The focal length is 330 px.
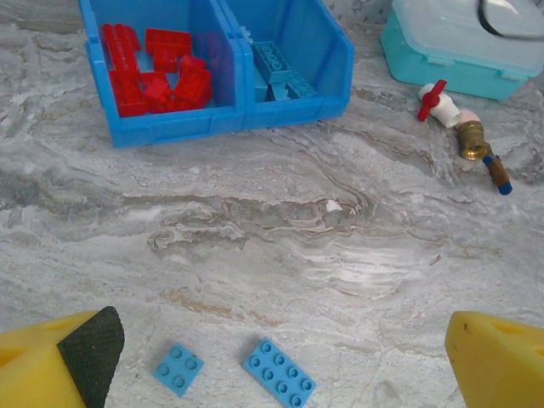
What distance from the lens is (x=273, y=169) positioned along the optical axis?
438mm

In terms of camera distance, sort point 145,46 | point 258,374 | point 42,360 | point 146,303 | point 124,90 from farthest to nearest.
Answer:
point 145,46 → point 124,90 → point 146,303 → point 258,374 → point 42,360

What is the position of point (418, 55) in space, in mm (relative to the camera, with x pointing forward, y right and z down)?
(550, 237, -247)

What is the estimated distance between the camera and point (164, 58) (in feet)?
1.527

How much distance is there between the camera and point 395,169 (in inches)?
19.34

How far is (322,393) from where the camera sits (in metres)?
0.317

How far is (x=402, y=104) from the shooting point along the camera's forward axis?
0.575m

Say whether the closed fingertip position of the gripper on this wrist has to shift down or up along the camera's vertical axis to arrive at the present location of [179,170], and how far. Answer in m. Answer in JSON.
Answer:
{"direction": "up", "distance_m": 0.076}

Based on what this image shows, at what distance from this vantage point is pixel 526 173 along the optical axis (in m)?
0.557

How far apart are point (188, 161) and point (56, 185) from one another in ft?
0.476

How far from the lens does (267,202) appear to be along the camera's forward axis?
1.347 ft

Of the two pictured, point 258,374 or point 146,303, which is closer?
point 258,374

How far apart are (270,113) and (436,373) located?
1.150 ft

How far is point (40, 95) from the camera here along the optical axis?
0.413 m

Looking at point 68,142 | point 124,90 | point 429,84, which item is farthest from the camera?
point 429,84

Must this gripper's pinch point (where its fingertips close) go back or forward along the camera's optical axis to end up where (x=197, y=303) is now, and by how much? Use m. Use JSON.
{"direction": "forward", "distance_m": 0.240}

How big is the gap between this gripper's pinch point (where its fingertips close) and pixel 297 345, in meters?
0.265

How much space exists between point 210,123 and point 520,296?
0.450 m

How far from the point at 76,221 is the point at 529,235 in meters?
0.599

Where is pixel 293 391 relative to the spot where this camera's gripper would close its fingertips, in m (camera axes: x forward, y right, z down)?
(0.203, 0.014, 0.132)

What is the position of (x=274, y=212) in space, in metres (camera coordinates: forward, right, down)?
(0.406, -0.001, 0.010)

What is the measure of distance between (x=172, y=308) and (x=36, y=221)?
6.51 inches

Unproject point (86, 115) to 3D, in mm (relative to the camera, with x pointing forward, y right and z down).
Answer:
(414, -238, -112)

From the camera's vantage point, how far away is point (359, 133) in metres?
0.511

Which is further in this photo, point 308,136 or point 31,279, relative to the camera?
point 308,136

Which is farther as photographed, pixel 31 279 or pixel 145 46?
pixel 145 46

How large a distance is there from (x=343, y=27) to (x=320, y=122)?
0.283m
